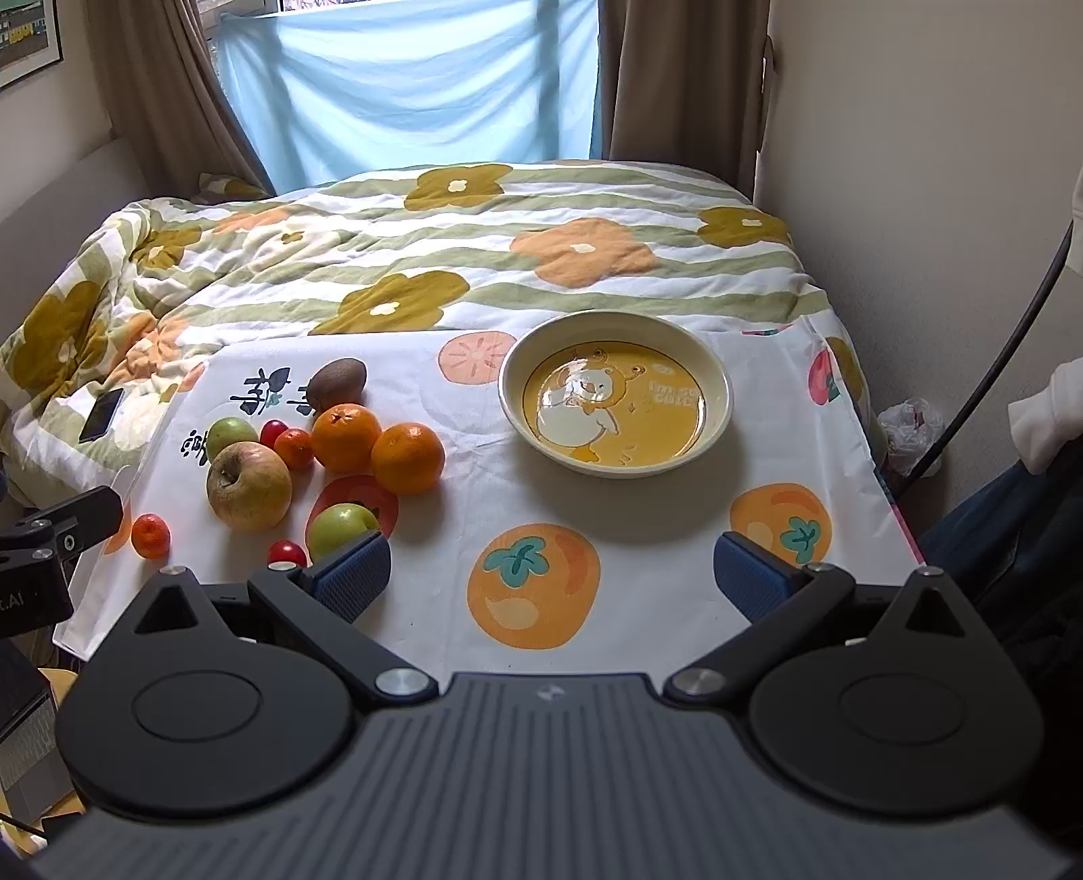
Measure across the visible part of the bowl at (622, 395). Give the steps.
Real size ~ 19.5 cm
Opposite edges: (499, 375), (730, 414)
Apparent size = sqrt((730 - 499)**2 + (414 - 375)**2) = 234 px
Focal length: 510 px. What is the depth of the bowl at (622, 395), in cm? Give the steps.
Distance = focal length * real size / apparent size = 510 * 19.5 / 234 = 42.5 cm
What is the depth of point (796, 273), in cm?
86.9
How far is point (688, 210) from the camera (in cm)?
112.1
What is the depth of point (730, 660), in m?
0.06
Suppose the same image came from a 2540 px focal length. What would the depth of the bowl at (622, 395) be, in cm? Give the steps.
Distance = focal length * real size / apparent size = 2540 * 19.5 / 234 = 211.7 cm
